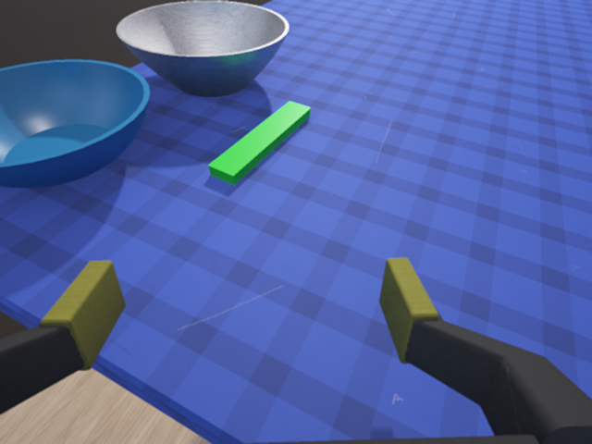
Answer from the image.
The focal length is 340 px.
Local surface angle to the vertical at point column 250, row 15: 27°
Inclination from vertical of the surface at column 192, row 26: 36°
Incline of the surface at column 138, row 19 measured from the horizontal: 67°
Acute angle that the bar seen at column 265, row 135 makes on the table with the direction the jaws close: 59°
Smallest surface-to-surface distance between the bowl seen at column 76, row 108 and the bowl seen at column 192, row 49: 1.4 centimeters
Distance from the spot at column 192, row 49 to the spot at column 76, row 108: 11.7 centimeters
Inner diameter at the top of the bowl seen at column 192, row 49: 11.8 centimeters
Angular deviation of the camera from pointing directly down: 44°
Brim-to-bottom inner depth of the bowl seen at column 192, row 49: 3.9 centimeters
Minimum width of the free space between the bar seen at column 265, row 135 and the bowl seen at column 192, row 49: 3.2 centimeters
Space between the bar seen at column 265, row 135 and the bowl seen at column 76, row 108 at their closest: 4.1 centimeters
